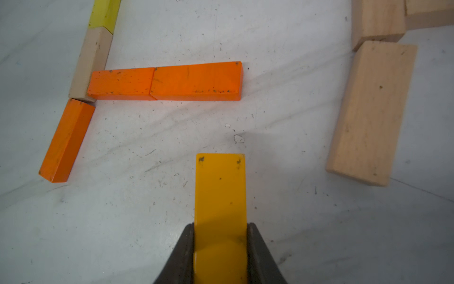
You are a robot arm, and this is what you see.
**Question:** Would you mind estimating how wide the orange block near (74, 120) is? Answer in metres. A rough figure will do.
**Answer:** I'd say 0.03m.

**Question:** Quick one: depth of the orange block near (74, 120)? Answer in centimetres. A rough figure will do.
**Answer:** About 18cm.

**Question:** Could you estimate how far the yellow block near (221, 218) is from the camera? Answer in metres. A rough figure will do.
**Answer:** 0.08m, roughly.

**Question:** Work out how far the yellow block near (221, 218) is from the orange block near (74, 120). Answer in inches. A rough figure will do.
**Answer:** The distance is about 8in.

